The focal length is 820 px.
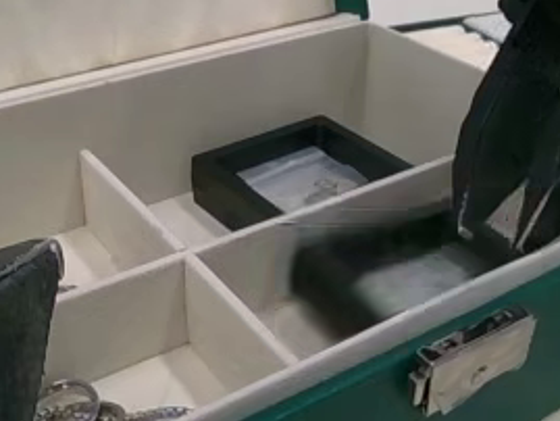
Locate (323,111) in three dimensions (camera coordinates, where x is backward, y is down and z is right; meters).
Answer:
(-0.349, -0.042, 0.019)

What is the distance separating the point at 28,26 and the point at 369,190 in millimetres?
135

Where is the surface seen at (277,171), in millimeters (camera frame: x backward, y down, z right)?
(-329, -16, -1)

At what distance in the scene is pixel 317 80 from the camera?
340 millimetres

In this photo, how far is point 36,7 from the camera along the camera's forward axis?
29.0 centimetres

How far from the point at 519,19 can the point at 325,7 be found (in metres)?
0.138

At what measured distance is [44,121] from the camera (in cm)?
27.8

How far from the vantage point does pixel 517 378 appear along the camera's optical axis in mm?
213

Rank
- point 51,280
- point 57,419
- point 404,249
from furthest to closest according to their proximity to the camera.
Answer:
1. point 404,249
2. point 57,419
3. point 51,280

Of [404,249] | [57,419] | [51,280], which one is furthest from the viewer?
[404,249]

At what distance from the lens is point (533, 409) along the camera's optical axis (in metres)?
0.227

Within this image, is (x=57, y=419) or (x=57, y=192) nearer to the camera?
(x=57, y=419)

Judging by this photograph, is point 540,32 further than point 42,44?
No

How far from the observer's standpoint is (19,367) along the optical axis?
0.086 metres

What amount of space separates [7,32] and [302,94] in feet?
0.392

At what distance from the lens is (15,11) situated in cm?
28.6

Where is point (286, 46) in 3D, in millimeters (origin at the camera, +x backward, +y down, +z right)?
(-326, -65, 2)

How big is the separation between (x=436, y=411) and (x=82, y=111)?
0.164m

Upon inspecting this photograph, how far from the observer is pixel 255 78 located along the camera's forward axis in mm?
323

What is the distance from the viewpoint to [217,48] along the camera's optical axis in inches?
12.99

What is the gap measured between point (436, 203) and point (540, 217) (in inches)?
3.08

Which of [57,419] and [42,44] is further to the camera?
[42,44]

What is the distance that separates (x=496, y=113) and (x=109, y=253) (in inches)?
5.51
